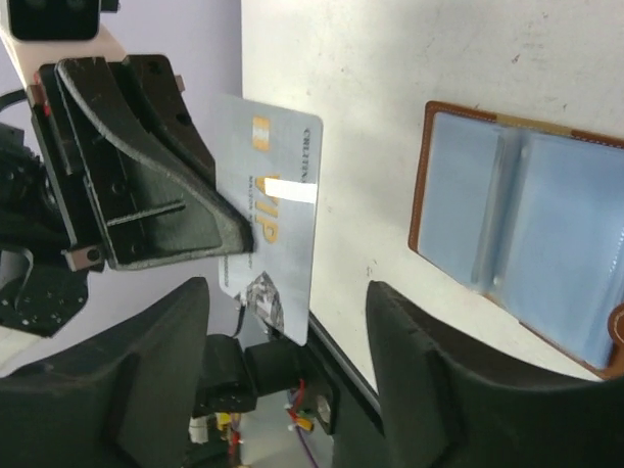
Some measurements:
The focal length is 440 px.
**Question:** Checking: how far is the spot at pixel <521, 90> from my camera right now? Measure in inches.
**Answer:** Approx. 9.0 inches

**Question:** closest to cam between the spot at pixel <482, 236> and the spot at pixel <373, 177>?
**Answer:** The spot at pixel <482, 236>

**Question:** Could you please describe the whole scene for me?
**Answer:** A black robotic gripper is holding a silver-grey card above a pale, slightly speckled table. An open wallet-like holder with a brown edge and light blue inside lies on the table to the right. Dark blurred gripper fingers show at the bottom, and some cables and equipment are visible beyond the table edge.

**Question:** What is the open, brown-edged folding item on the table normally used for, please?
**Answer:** It looks like a wallet or card holder, normally used for keeping cards.

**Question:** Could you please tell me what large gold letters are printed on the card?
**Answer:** The letters "VIP".

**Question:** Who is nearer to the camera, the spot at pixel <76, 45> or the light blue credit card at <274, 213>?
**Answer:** The light blue credit card at <274, 213>

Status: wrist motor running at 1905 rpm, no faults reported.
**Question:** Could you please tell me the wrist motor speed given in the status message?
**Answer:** 1905 rpm.

